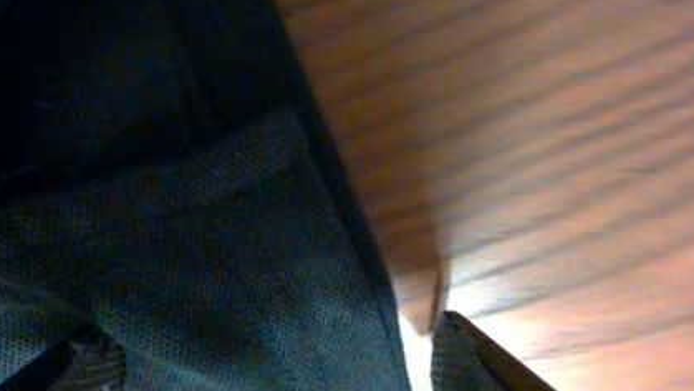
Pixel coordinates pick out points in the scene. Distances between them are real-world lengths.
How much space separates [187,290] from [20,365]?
32 mm

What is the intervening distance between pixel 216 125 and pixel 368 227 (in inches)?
1.18

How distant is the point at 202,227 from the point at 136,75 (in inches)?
1.00

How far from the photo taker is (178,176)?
78 mm

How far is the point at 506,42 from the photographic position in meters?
0.08

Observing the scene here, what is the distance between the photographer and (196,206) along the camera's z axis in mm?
81

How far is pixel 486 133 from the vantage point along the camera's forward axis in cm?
8.4

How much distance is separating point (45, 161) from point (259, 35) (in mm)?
37

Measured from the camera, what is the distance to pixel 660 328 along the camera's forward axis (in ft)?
0.35

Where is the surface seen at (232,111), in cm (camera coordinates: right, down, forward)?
(-1.7, -1.2, 7.6)

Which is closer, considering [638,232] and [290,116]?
[290,116]

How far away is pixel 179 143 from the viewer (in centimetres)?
7.7

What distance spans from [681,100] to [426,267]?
0.05 metres

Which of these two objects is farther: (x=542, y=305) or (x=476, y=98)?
(x=542, y=305)

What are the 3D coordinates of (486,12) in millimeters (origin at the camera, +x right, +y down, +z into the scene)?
(19, -25, 76)

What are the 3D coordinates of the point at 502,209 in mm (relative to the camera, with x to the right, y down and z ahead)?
(25, 2, 91)

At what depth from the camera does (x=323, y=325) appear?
3.69 inches

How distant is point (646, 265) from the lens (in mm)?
101

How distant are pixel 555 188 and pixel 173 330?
66 millimetres

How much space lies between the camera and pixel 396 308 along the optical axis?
0.10 meters
